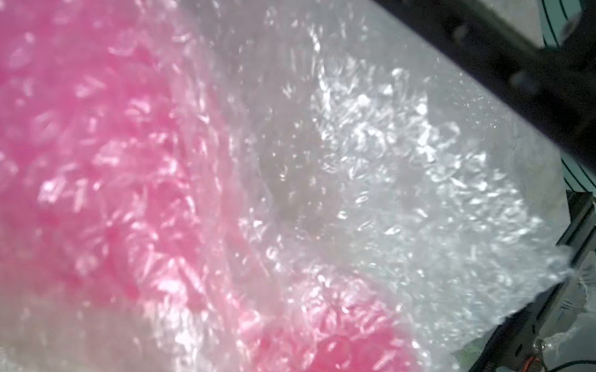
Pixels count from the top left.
Please tell me the depth of the spot at pixel (489, 45) as seen from the camera.
9.8 cm.
Out of the spot at pixel (484, 68) and the spot at pixel (537, 360), which is closer in?
The spot at pixel (484, 68).
How far away from the viewer does the spot at pixel (464, 13) sit?
9.7 cm.
camera distance: the spot at pixel (538, 99) less than the spot at pixel (580, 248)?
Yes.
Say the depth of the spot at pixel (444, 12).
9.8 cm.
Determine the distance from the spot at pixel (538, 99) to the spot at pixel (580, 248).
52.3 cm.
